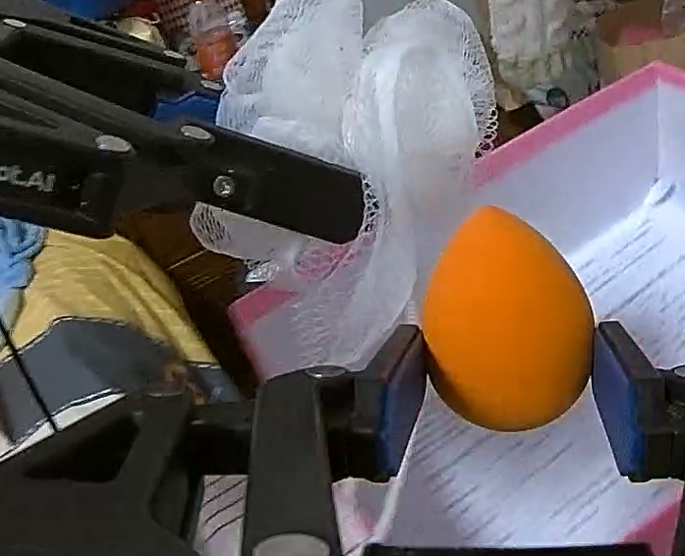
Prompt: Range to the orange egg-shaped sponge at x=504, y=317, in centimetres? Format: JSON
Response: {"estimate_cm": 14}

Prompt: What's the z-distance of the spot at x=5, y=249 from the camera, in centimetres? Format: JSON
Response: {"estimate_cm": 102}

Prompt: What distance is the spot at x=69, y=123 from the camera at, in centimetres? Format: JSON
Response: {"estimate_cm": 14}

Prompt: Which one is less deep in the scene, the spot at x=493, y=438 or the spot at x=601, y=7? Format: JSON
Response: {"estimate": "spot at x=493, y=438"}

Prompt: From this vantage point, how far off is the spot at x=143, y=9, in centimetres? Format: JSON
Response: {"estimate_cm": 114}

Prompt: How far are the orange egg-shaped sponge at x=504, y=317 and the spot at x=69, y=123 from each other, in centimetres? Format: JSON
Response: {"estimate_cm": 9}

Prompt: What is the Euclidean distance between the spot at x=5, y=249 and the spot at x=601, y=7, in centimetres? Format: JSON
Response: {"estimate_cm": 115}

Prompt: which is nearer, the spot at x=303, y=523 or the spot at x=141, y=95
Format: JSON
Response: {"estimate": "spot at x=303, y=523"}

